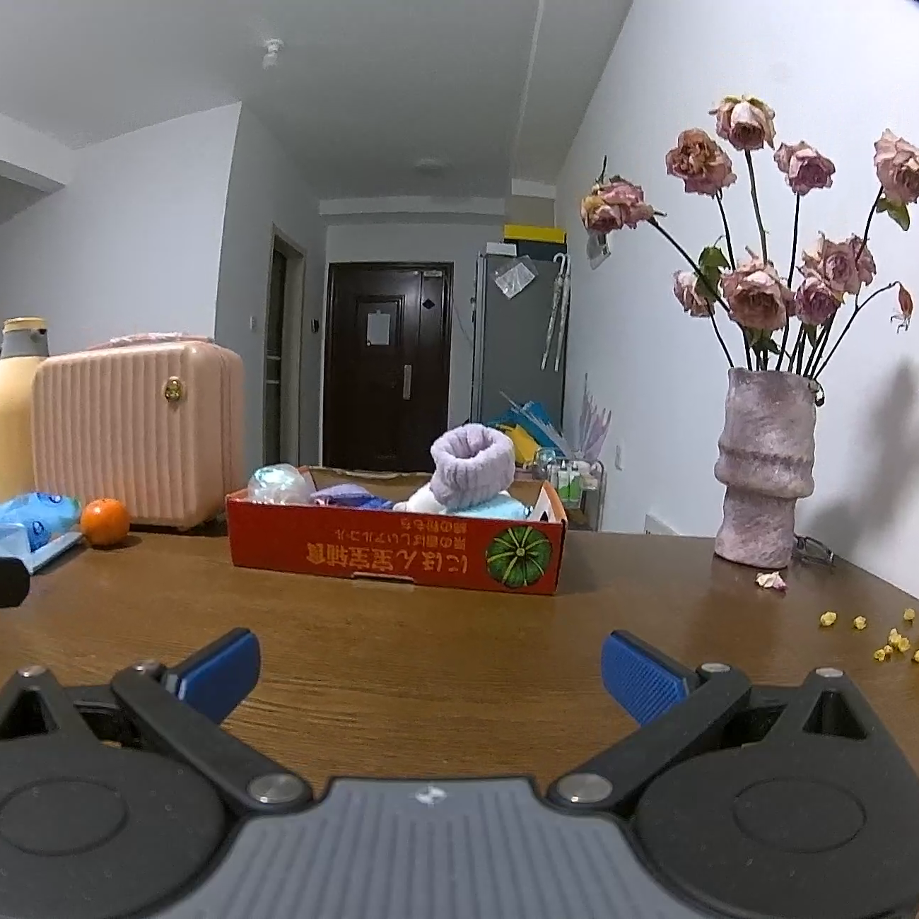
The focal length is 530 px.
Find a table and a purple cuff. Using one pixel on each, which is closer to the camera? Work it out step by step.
Table: pixel (432, 637), depth ≈ 39.0 cm
Purple cuff: pixel (473, 459), depth ≈ 48.5 cm
Depths: 39.0 < 48.5
Closer to the camera: table
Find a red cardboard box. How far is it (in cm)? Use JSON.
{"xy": [394, 555], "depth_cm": 48.6}
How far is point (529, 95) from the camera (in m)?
2.15
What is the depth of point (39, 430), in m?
0.58
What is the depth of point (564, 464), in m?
2.12
